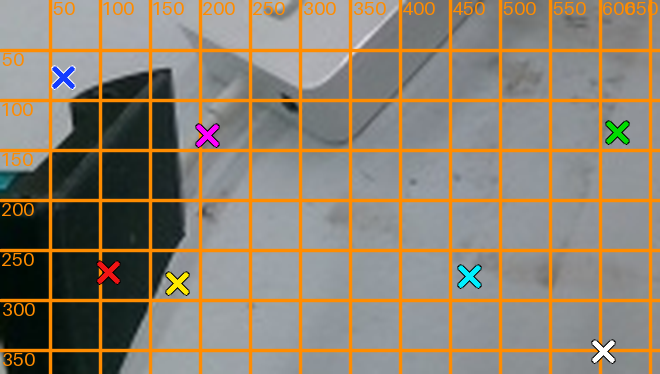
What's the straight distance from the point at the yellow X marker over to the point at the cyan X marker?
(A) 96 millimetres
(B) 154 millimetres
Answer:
A
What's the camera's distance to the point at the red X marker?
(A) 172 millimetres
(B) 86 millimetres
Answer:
B
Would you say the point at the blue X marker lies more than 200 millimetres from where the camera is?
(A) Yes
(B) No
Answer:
A
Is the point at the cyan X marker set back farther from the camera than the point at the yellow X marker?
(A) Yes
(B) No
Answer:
B
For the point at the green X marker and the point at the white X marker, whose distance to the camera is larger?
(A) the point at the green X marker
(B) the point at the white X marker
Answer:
A
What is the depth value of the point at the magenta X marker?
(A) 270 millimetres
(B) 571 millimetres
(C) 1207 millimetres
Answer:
A
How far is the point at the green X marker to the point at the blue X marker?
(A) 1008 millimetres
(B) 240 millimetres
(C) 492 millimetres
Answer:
B
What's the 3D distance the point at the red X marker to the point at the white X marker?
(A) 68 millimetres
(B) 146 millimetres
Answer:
B
